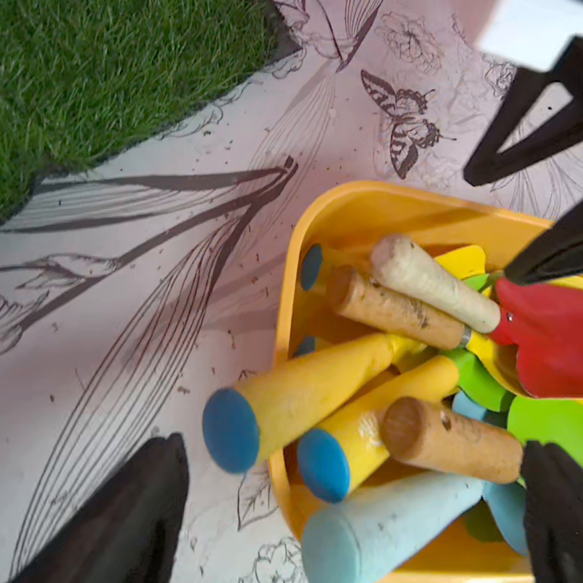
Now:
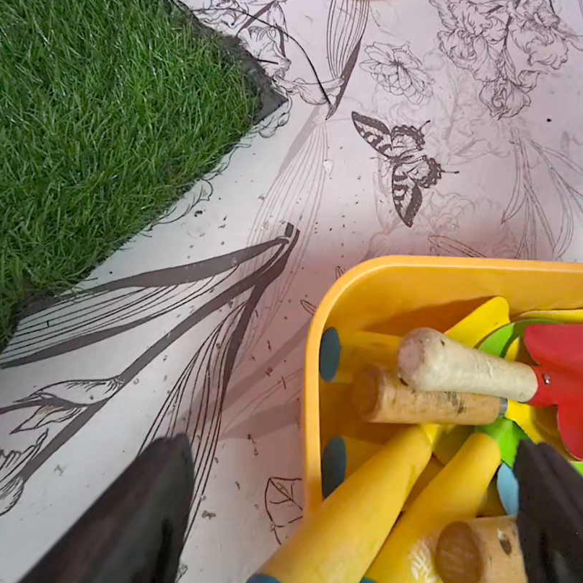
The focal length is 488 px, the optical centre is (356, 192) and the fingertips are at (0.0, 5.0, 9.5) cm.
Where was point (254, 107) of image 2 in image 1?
[269, 45]
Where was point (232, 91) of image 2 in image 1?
[251, 28]
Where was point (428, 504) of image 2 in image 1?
[383, 393]
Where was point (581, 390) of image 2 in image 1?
[543, 339]
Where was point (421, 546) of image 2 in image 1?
[370, 415]
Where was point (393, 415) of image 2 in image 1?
[361, 311]
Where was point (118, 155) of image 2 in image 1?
[140, 65]
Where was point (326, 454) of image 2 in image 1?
[296, 341]
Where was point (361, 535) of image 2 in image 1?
[316, 387]
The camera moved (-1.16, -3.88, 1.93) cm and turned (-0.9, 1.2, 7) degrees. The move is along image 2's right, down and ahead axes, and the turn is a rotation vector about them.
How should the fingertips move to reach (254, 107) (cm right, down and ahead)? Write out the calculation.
Same point in image 1: (269, 45)
Lens distortion: small, but non-square pixels can throw off triangulation
Depth by eye: about 30.0 cm
Right of the camera: about -6.3 cm
Down from the camera: about -4.9 cm
From the fingertips = (right, down, depth) - fingertips = (-6.3, -4.9, 30.0) - (0.0, 5.0, 9.5) = (-6.3, -9.9, 20.5) cm
Between the fingers? no
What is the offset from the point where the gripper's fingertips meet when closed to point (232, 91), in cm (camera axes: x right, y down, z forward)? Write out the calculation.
Same point in image 1: (251, 28)
Lens distortion: small, but non-square pixels can throw off triangulation
Depth by eye: about 30.1 cm
Right of the camera: about -7.6 cm
Down from the camera: about -5.8 cm
From the fingertips = (right, down, depth) - fingertips = (-7.6, -5.8, 30.1) - (0.0, 5.0, 9.5) = (-7.6, -10.8, 20.6) cm
Between the fingers? no
